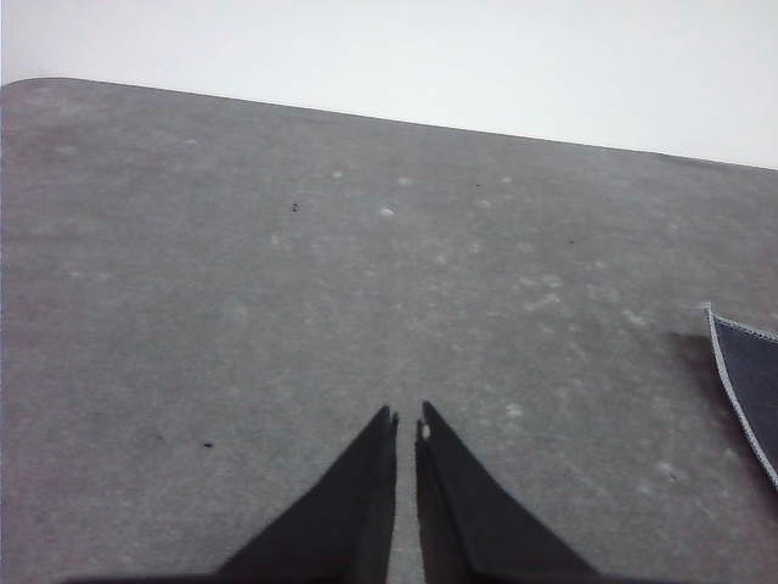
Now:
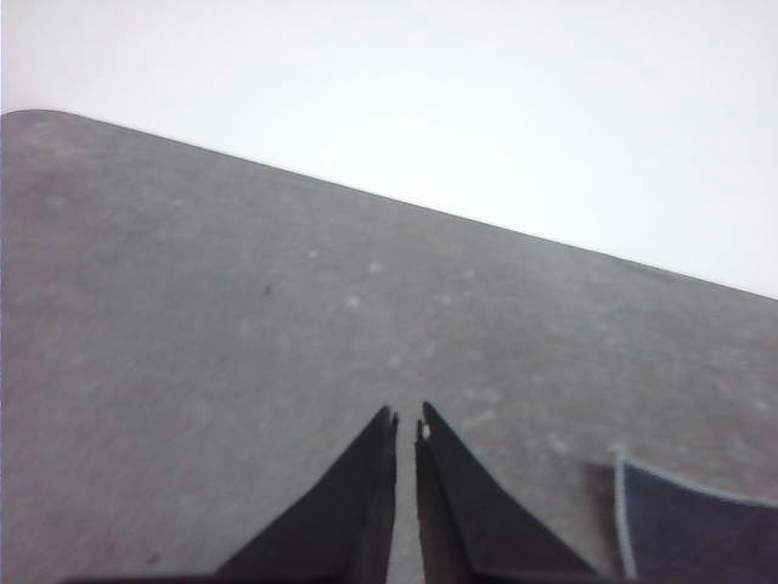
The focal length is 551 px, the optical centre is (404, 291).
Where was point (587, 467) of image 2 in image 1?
[673, 337]
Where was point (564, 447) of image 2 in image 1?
[642, 320]
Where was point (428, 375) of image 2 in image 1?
[479, 268]
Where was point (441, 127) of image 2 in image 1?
[456, 32]
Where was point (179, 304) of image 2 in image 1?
[204, 224]
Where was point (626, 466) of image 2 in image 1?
[719, 324]
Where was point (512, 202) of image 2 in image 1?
[541, 107]
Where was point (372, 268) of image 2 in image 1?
[402, 182]
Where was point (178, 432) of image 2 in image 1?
[218, 333]
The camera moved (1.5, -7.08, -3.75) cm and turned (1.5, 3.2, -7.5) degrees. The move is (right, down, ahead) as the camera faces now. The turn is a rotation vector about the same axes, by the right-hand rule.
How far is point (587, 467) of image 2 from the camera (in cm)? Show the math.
Match in image 1: (673, 337)
Lens distortion: small
With the camera's turn undone = (673, 337) rotated by (-1.5, -3.2, 7.5) degrees = (628, 382)
Shift in y = 382 - 467 = -85 px
Pixels from centre = 382 - 291 = 91 px
Depth = (focal length · move down - pixels from centre · move ahead) / shift = (551 · (-7.08) - 91 · (-3.75)) / (-85) = (-3901.08 - (-341.25)) / (-85) = -3559.83 / (-85) = 41.9 cm
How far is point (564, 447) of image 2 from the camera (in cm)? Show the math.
Match in image 1: (642, 320)
Lens distortion: small
With the camera's turn undone = (642, 320) rotated by (-1.5, -3.2, 7.5) degrees = (600, 362)
Shift in y = 362 - 447 = -85 px
Pixels from centre = 362 - 291 = 71 px
Depth = (focal length · move down - pixels from centre · move ahead) / shift = (551 · (-7.08) - 71 · (-3.75)) / (-85) = (-3901.08 - (-266.25)) / (-85) = -3634.83 / (-85) = 42.8 cm
